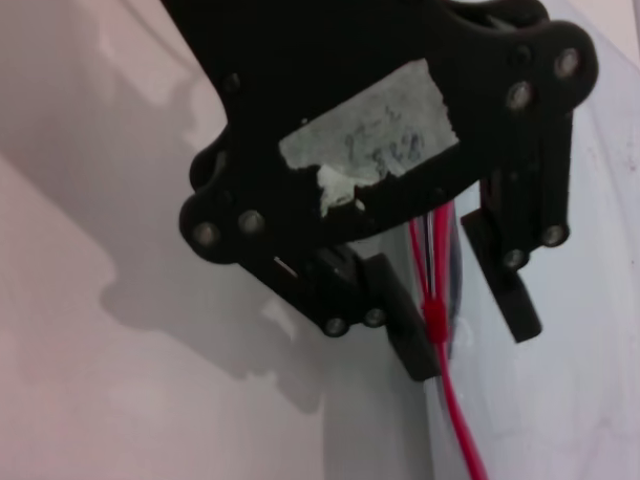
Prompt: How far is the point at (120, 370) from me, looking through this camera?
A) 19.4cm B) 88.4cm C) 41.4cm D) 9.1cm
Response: A) 19.4cm

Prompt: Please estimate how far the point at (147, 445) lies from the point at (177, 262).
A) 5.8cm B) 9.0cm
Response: A) 5.8cm

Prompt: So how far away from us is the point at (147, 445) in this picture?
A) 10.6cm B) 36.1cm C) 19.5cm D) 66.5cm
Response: C) 19.5cm

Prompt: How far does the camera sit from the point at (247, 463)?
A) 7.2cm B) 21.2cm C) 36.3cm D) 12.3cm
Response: B) 21.2cm

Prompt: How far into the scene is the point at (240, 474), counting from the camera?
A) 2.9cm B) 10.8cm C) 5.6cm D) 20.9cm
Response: D) 20.9cm

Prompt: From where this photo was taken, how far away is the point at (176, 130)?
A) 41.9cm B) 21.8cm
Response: B) 21.8cm

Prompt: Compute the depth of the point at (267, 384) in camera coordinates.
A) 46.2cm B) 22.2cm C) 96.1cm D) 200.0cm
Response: B) 22.2cm

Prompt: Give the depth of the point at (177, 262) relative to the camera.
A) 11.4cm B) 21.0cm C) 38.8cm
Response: B) 21.0cm

